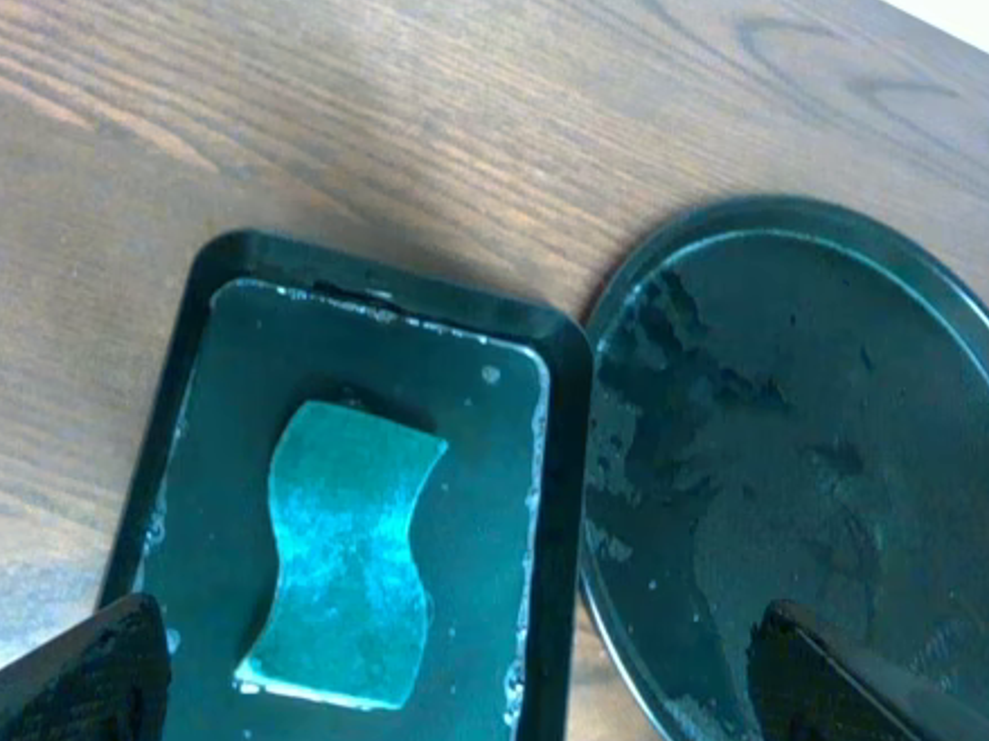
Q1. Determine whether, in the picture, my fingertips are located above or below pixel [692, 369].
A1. below

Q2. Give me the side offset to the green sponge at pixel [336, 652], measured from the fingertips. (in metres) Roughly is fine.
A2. left 0.05 m

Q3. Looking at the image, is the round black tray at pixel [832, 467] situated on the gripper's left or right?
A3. right

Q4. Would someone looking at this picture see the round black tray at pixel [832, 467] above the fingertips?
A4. yes

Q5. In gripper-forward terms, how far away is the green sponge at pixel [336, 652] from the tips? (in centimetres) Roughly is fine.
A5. 14 cm

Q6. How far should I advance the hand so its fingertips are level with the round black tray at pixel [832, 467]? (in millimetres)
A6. 288 mm

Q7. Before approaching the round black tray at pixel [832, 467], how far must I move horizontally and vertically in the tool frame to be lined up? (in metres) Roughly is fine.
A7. right 0.22 m; down 0.16 m

